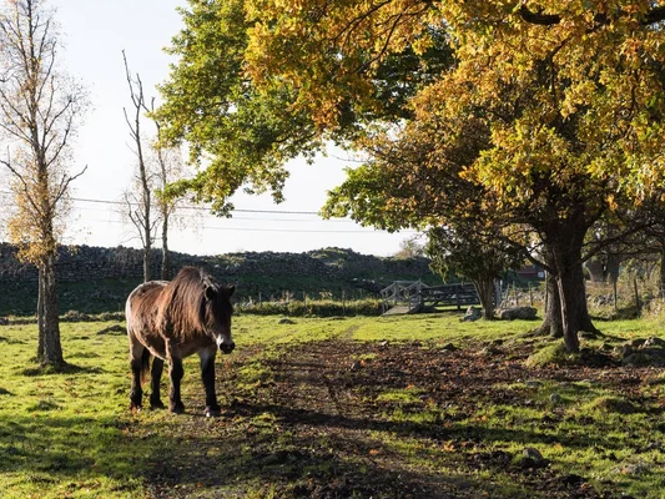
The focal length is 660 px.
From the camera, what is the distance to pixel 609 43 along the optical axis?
762 centimetres

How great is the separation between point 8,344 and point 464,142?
63.3 ft

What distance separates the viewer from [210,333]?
9864 mm

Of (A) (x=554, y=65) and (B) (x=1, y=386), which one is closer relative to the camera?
(A) (x=554, y=65)

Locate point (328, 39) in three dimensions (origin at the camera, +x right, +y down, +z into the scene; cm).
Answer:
(-5, -279, 870)

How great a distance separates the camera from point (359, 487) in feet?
20.2

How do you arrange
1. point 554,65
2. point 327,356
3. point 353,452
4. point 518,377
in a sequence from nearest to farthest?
point 353,452 → point 554,65 → point 518,377 → point 327,356

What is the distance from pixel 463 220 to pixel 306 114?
586cm

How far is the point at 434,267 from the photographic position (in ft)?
127

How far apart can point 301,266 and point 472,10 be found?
5763 centimetres

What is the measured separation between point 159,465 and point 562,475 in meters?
4.43

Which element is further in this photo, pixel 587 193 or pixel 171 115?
pixel 171 115

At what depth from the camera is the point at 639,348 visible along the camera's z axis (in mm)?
14818

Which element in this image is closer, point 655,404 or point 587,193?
point 655,404

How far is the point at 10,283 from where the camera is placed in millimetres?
47873

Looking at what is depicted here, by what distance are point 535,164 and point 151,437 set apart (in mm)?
7088

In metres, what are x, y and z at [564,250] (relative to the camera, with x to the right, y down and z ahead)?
(5.38, 0.01, 15.18)

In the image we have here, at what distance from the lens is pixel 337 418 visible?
9.73 metres

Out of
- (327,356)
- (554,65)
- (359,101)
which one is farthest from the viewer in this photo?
(327,356)

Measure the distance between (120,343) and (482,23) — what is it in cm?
2183

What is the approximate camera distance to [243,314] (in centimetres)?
4347

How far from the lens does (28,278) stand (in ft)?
163

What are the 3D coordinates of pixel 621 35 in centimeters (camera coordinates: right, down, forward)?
(324, -240, 733)
